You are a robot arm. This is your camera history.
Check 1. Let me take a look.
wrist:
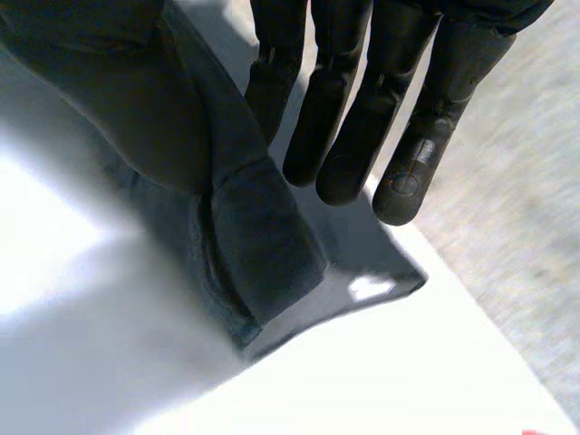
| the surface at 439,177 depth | 58 cm |
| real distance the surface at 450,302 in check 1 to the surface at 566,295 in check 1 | 19 cm |
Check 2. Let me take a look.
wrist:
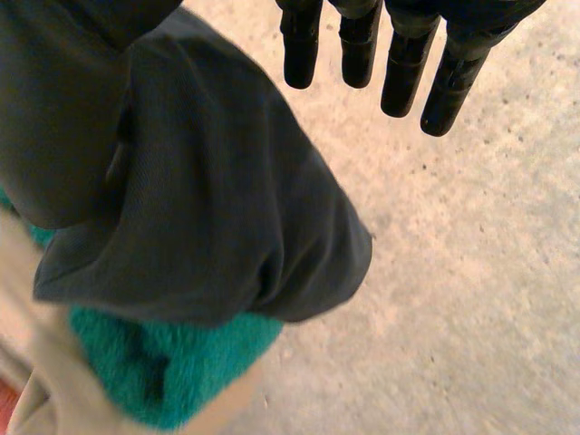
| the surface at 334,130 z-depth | 62 cm |
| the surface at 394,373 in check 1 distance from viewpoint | 28 cm |
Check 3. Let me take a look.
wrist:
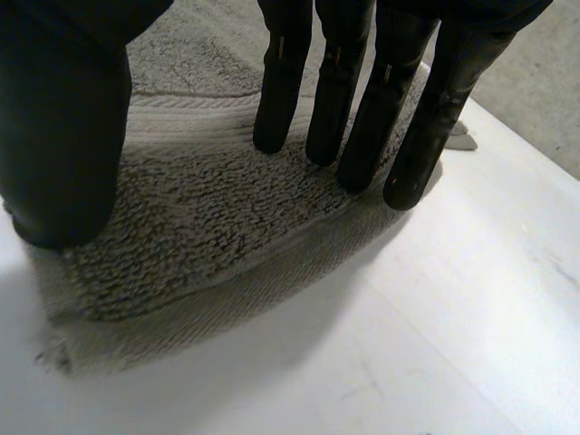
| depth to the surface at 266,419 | 9 cm |
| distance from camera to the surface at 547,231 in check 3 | 28 cm |
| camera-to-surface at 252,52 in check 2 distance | 63 cm |
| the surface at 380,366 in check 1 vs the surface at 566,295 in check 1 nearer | The surface at 380,366 in check 1 |
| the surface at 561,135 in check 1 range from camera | 49 cm |
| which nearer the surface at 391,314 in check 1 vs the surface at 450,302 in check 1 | The surface at 391,314 in check 1 |
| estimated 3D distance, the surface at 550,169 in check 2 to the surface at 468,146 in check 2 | 13 cm |
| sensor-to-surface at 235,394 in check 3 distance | 9 cm |
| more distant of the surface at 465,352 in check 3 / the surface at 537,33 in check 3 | The surface at 537,33 in check 3 |
